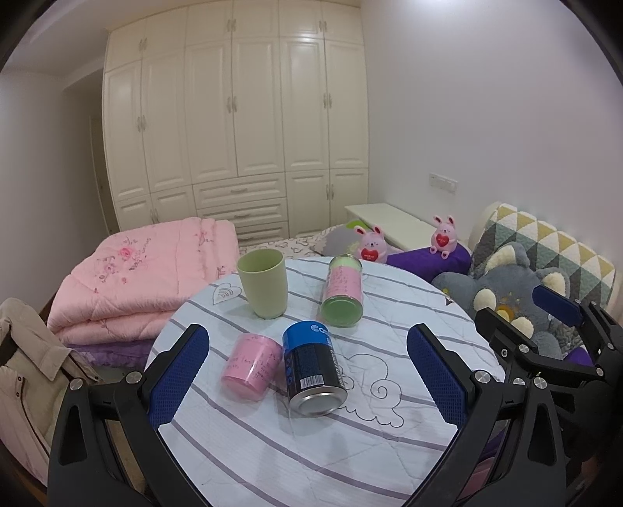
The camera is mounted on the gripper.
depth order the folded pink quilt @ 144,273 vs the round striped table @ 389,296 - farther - the folded pink quilt
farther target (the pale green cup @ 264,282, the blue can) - the pale green cup
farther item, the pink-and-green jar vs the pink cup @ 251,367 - the pink-and-green jar
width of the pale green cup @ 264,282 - 7.2 cm
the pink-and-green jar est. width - 6.2 cm
